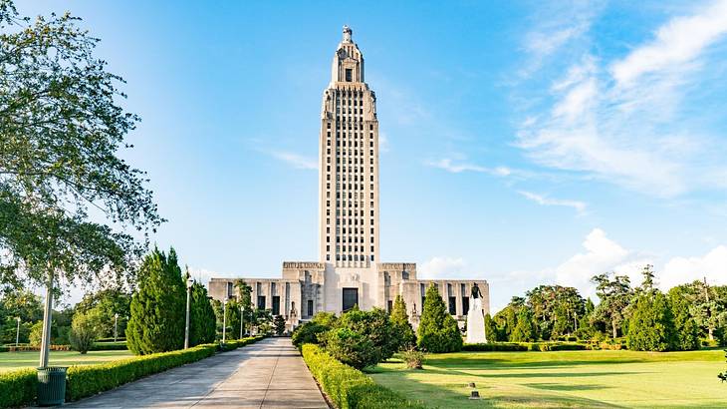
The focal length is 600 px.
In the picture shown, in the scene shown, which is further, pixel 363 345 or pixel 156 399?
pixel 363 345

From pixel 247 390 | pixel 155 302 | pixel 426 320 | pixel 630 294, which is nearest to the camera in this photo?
pixel 247 390

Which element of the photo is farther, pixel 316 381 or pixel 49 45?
pixel 316 381

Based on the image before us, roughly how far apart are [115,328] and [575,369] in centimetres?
5385

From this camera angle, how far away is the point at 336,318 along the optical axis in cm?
4322

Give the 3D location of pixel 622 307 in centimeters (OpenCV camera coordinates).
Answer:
(2976, 1182, 6938)

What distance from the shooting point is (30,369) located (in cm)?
1552

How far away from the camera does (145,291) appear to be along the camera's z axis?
32688 millimetres

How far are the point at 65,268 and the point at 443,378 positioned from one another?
12.9 metres

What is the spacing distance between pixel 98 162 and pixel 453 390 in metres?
11.0

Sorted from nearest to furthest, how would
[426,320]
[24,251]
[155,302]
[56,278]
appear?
1. [24,251]
2. [56,278]
3. [155,302]
4. [426,320]

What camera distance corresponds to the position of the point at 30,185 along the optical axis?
12.5 metres

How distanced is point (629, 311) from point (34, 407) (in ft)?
201

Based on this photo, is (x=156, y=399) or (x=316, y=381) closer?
(x=156, y=399)

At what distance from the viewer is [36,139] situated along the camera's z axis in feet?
40.3

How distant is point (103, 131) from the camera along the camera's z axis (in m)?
13.2

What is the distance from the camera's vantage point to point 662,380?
931 inches

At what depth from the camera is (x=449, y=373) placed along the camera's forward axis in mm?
25266

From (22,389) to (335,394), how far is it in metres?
7.47

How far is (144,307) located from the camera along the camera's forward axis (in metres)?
32.3

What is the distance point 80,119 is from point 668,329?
4540 cm

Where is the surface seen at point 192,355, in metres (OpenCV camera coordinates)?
(-8.67, 7.66, 30.69)

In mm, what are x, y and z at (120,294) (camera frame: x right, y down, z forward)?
(-5970, 2210, 14828)
